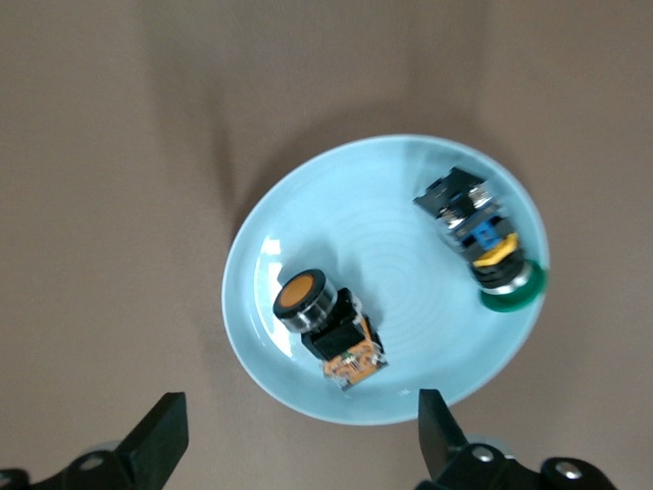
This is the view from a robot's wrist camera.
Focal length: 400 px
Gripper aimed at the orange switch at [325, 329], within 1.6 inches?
Yep

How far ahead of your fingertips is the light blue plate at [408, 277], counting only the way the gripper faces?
7.8 centimetres

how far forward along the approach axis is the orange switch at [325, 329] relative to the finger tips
5.3 centimetres

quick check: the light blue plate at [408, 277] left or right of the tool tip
Right

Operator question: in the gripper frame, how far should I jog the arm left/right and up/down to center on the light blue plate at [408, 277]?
Right 5.8 centimetres, then up 3.9 centimetres

